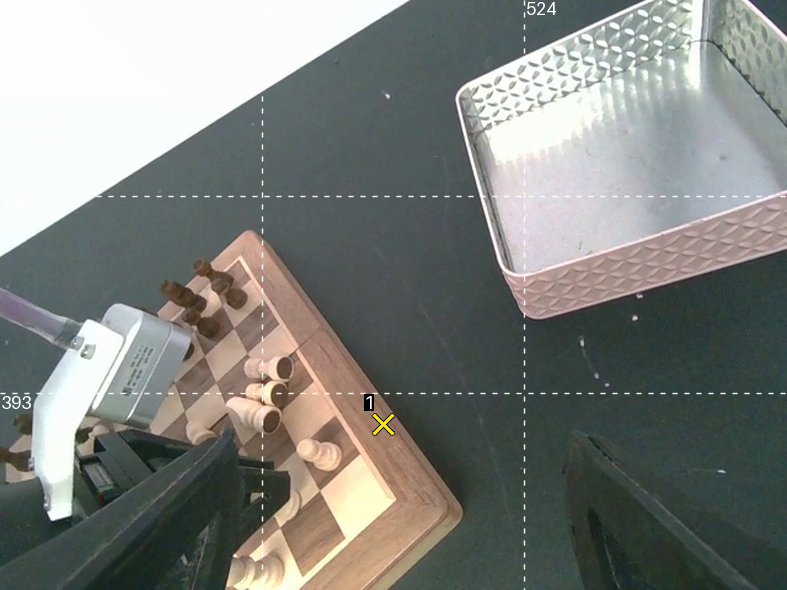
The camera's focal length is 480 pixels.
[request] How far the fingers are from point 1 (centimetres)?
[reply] 17.6 centimetres
